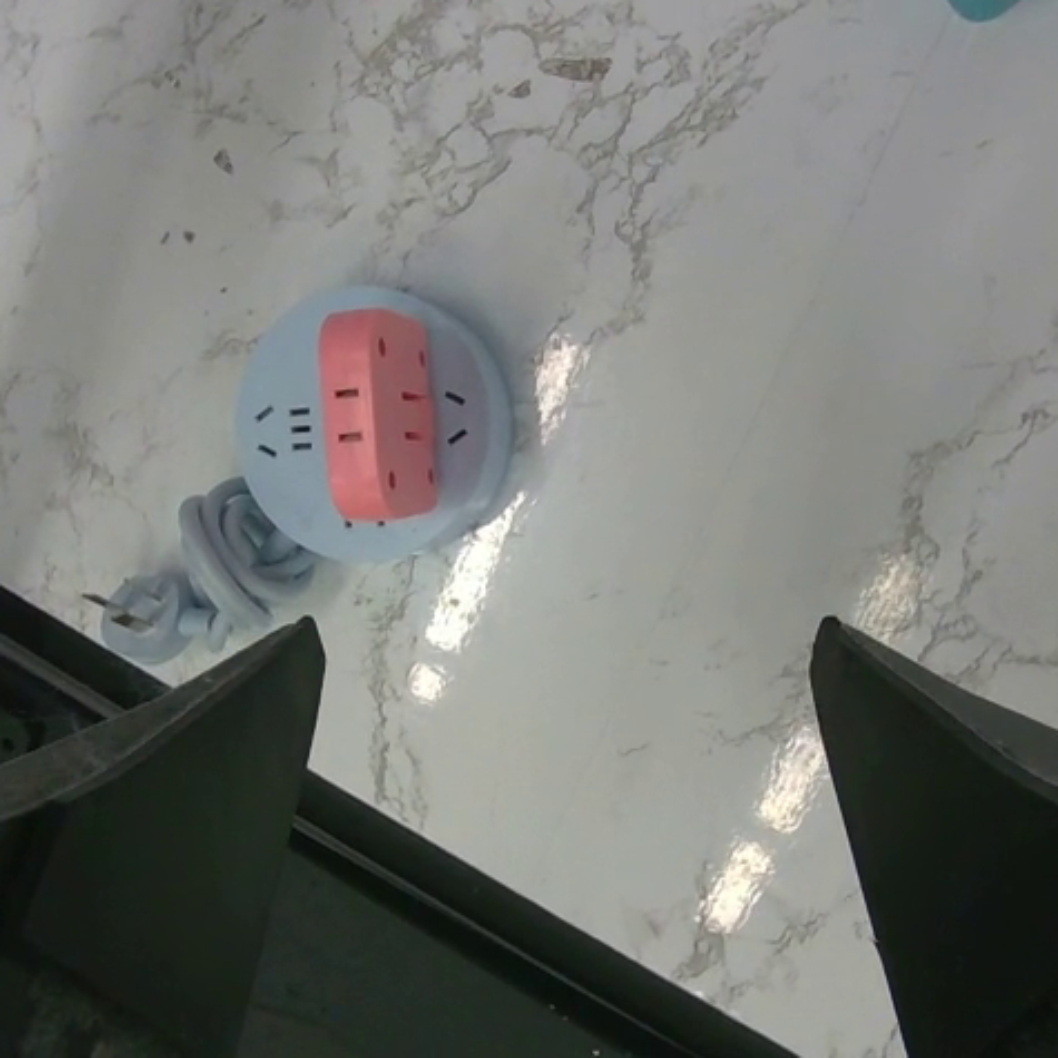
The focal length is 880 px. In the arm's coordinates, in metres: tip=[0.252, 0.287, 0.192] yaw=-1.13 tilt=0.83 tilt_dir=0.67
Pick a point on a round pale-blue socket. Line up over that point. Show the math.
Round pale-blue socket: at (277, 390)
Where the gripper would land: (689, 552)
Gap right in the picture ≈ -0.147 m
Gap up in the picture ≈ 0.061 m
Picture right, in the arm's axes = (cos(yaw), sin(yaw)) = (cos(-1.13), sin(-1.13)) = (0.427, -0.904)
Picture up, in the arm's axes = (-sin(yaw), cos(yaw)) = (0.904, 0.427)
Move = gap right * picture right + gap up * picture up = -0.147 * (0.427, -0.904) + 0.061 * (0.904, 0.427) = (-0.008, 0.159) m
Target = tip + move = (0.252, 0.287) + (-0.008, 0.159) = (0.244, 0.446) m
Length of the move = sqrt((-0.008)^2 + 0.159^2) = 0.159 m
Lined up to begin with (within 0.02 m)? 0.159 >= 0.02, so no
